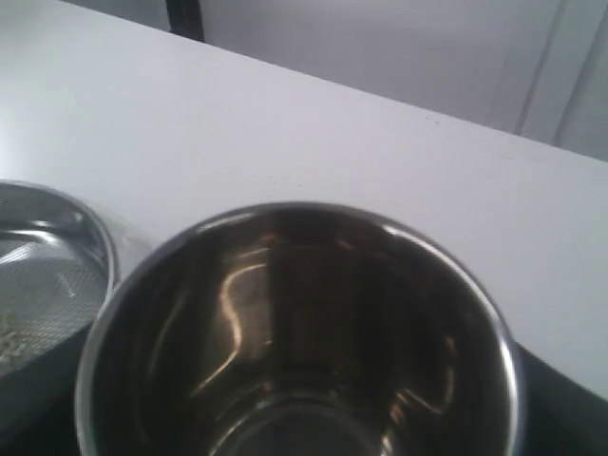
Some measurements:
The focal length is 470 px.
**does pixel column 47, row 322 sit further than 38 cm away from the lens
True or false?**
False

